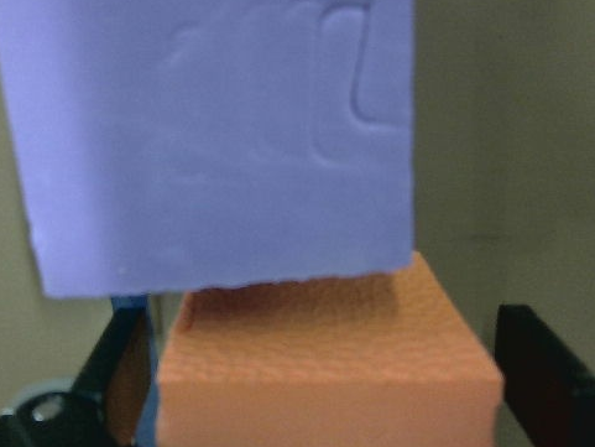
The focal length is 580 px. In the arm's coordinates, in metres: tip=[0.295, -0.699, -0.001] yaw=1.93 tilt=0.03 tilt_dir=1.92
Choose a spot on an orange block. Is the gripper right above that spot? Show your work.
Orange block: pixel (325, 378)
Where the gripper would land: (321, 319)
Gap right in the picture ≈ -0.004 m
Gap up in the picture ≈ 0.018 m (measured parallel to the ground, though from here the point appears below the landing spot)
Picture right, in the arm's axes = (cos(yaw), sin(yaw)) = (cos(1.93), sin(1.93)) = (-0.352, 0.936)
Picture up, in the arm's axes = (-sin(yaw), cos(yaw)) = (-0.936, -0.352)
Move = gap right × picture right + gap up × picture up = -0.004 × (-0.352, 0.936) + 0.018 × (-0.936, -0.352) = (-0.015, -0.010) m
Goal = tip + move = (0.295, -0.699) + (-0.015, -0.010) = (0.280, -0.709) m
Distance to move = √((-0.015)² + (-0.010)²) = 0.018 m
Lined up (within 0.02 m)? 0.018 < 0.02, so yes
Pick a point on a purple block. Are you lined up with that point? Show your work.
Purple block: pixel (208, 82)
Where the gripper would land: (321, 319)
Gap right in the picture ≈ -0.021 m
Gap up in the picture ≈ 0.067 m
Picture right, in the arm's axes = (cos(yaw), sin(yaw)) = (cos(1.93), sin(1.93)) = (-0.352, 0.936)
Picture up, in the arm's axes = (-sin(yaw), cos(yaw)) = (-0.936, -0.352)
Move = gap right × picture right + gap up × picture up = -0.021 × (-0.352, 0.936) + 0.067 × (-0.936, -0.352) = (-0.055, -0.043) m
Goal = tip + move = (0.295, -0.699) + (-0.055, -0.043) = (0.240, -0.742) m
Distance to move = √((-0.055)² + (-0.043)²) = 0.070 m
Lined up (within 0.02 m)? 0.070 ≥ 0.02, so no
